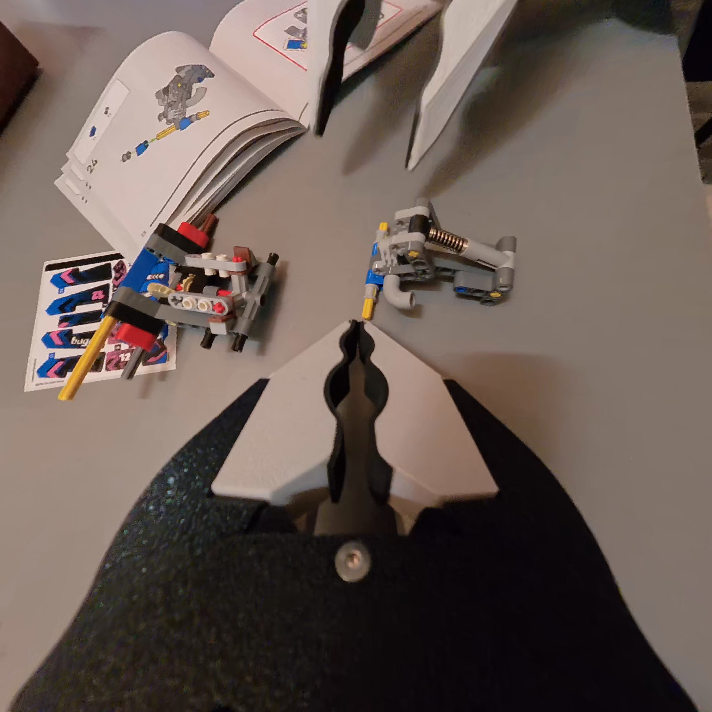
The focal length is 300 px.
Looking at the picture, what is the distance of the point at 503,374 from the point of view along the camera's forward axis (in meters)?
0.142

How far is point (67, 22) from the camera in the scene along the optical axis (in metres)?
0.237

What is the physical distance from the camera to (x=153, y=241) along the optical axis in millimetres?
152

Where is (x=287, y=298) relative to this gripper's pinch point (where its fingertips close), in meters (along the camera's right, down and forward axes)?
(-0.037, -0.017, 0.009)

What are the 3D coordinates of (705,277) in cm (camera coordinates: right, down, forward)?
(16.9, -3.8, 14.4)

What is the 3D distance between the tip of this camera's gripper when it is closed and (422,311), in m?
0.035

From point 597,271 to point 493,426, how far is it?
12.5 cm

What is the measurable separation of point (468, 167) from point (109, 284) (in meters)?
0.218

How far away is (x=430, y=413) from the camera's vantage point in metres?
0.084

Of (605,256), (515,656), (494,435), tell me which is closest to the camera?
(515,656)

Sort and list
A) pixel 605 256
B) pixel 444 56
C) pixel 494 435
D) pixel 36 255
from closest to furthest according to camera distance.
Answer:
pixel 494 435, pixel 444 56, pixel 605 256, pixel 36 255

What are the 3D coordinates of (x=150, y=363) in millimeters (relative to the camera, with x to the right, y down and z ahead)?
(-110, 4, 159)

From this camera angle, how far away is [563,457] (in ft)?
0.429

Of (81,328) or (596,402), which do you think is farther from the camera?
(81,328)

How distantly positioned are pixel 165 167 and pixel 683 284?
278mm

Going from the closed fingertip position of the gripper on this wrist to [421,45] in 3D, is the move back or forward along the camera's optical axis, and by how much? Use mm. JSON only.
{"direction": "forward", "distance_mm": 46}

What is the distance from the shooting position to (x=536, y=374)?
141 mm

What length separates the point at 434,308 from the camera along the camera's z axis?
153 mm

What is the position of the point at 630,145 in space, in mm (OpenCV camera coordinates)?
(152, -117, 166)

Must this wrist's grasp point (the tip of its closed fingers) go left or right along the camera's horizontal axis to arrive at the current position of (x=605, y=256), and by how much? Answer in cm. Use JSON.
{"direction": "right", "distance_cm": 12.7}

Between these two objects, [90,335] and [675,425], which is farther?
[90,335]

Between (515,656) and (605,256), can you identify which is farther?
(605,256)

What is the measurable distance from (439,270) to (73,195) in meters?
0.234

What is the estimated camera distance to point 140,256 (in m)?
0.152

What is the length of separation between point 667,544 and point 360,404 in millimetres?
135

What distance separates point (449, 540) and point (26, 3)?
47.6cm

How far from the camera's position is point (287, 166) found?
0.184m
